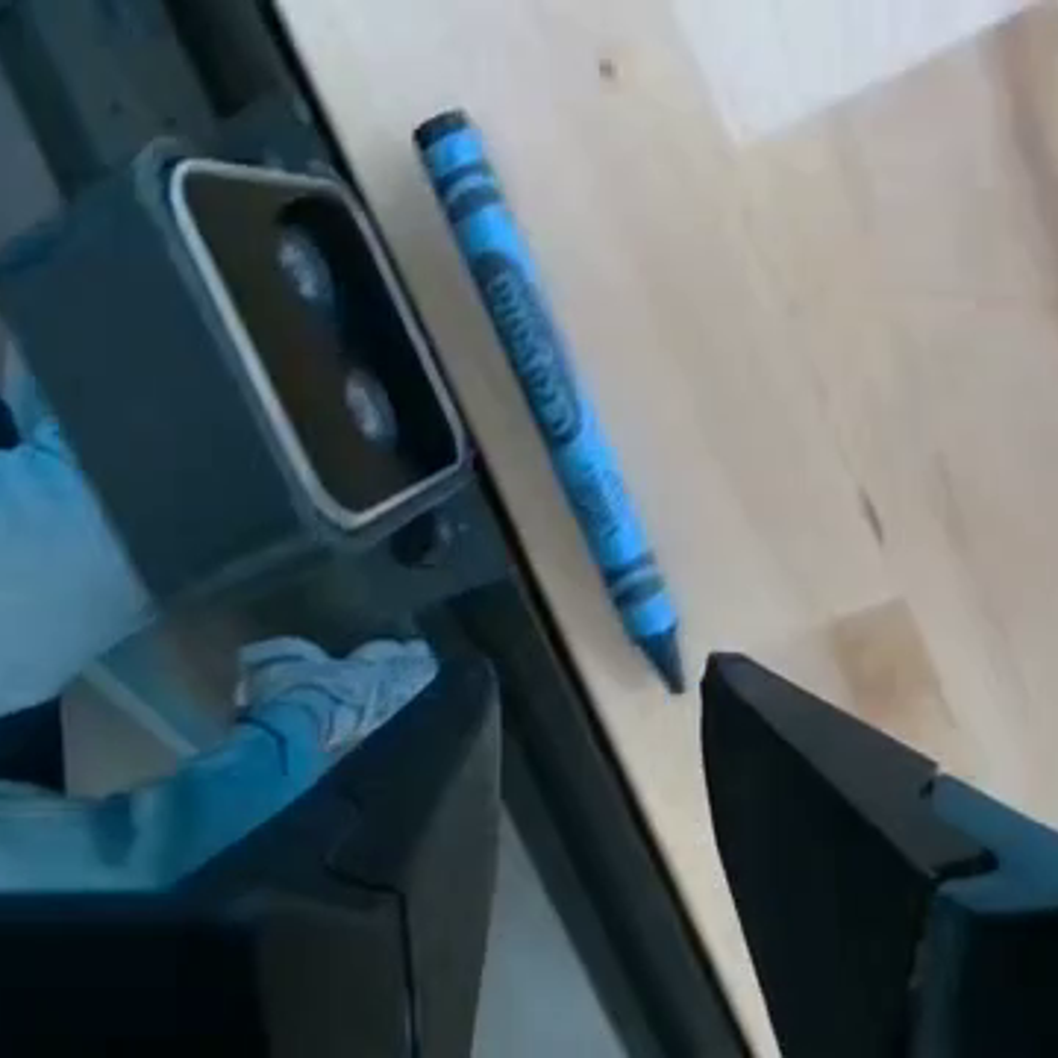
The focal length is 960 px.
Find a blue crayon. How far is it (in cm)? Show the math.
Pixel: (553, 439)
Endpoints: (437, 115), (679, 689)
Size in pixels = sqrt((679 - 437)^2 + (689 - 115)^2) = 623 px
True size ≈ 9.3 cm
Distance = focal length * true size / size in pixels = 960 * 9.3 / 623 = 14.3 cm
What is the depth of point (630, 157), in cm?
13.6
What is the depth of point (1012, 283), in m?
0.130
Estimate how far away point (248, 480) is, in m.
0.101
